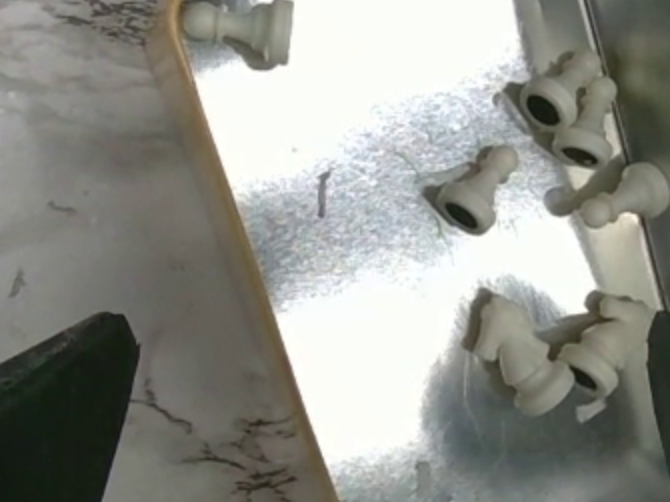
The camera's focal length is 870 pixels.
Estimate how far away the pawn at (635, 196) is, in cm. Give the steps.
Actual size ≈ 2.3 cm
Endpoints: (598, 227), (663, 174)
Apparent size = √((663 − 598)² + (227 − 174)²) = 84 px
Distance = focal length × actual size / apparent size = 870 × 2.3 / 84 = 23.8 cm
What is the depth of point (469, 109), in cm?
22.5
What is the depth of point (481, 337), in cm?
23.0
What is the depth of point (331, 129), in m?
0.21
